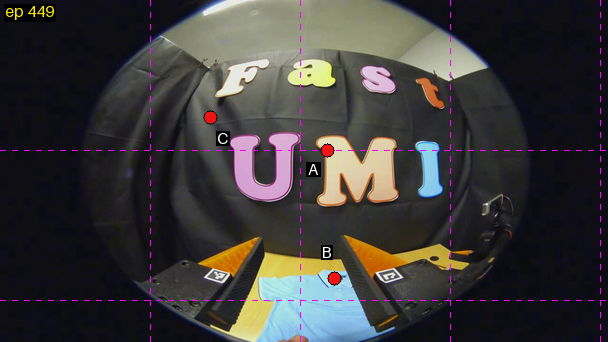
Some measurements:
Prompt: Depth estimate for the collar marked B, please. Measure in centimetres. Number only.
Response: 42.3

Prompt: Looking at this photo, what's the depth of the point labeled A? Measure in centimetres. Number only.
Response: 54.2

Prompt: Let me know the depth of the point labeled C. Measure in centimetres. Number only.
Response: 60.0

